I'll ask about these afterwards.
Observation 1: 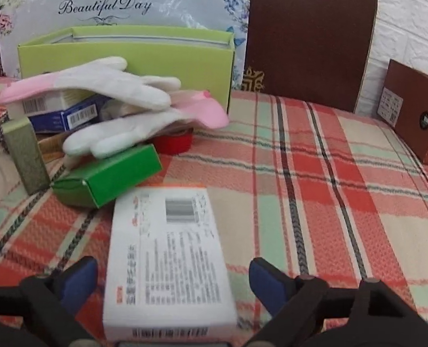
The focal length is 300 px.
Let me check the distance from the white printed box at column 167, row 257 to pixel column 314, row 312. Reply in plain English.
The white printed box at column 167, row 257 and pixel column 314, row 312 are 3.3 in apart.
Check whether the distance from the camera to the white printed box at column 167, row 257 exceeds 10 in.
No.
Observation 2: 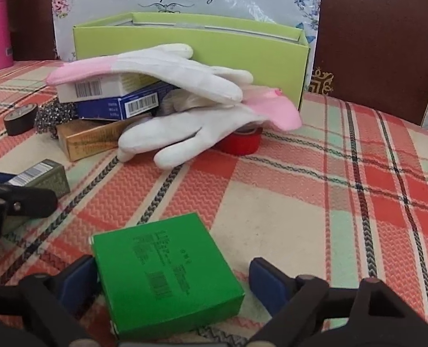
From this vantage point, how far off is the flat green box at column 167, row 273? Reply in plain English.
From where the picture was taken, the flat green box at column 167, row 273 is about 4.7 in away.
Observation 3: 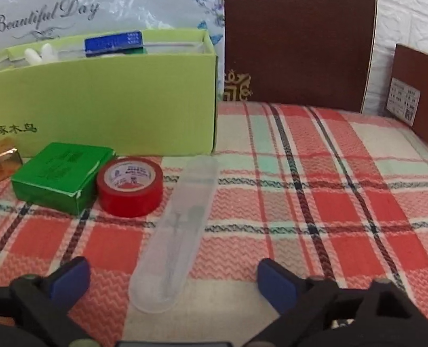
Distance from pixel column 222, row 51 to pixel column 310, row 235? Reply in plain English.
In the real scene, pixel column 310, row 235 and pixel column 222, row 51 are separated by 10.2 in, point to point.
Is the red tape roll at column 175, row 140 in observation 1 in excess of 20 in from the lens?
No.
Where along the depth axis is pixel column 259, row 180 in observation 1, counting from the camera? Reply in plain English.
The distance between the camera and pixel column 259, row 180 in observation 1 comes out to 10.6 in.
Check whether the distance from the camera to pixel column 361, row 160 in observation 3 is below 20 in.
Yes.
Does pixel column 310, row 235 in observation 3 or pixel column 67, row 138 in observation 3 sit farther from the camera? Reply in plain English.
Of the two, pixel column 310, row 235 in observation 3 and pixel column 67, row 138 in observation 3, the farther is pixel column 67, row 138 in observation 3.
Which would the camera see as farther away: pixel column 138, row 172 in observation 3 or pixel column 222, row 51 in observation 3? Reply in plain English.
Depth comparison of pixel column 138, row 172 in observation 3 and pixel column 222, row 51 in observation 3: the farther is pixel column 222, row 51 in observation 3.
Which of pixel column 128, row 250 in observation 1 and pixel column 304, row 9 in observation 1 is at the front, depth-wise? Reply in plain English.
From the camera's viewpoint, the closer of pixel column 128, row 250 in observation 1 and pixel column 304, row 9 in observation 1 is pixel column 128, row 250 in observation 1.
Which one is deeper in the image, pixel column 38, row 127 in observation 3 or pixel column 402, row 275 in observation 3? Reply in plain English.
Of pixel column 402, row 275 in observation 3 and pixel column 38, row 127 in observation 3, the one sitting further away is pixel column 38, row 127 in observation 3.
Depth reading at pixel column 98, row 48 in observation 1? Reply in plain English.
The depth of pixel column 98, row 48 in observation 1 is 12.0 in.
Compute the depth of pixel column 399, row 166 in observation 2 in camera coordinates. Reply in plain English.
The distance from the camera to pixel column 399, row 166 in observation 2 is 11.0 in.
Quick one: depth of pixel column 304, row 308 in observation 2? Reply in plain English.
Looking through the camera, pixel column 304, row 308 in observation 2 is about 2.9 in away.
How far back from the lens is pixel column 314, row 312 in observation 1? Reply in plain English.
In camera coordinates, pixel column 314, row 312 in observation 1 has a depth of 3.0 in.
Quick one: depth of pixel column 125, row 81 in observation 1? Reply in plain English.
The depth of pixel column 125, row 81 in observation 1 is 9.4 in.
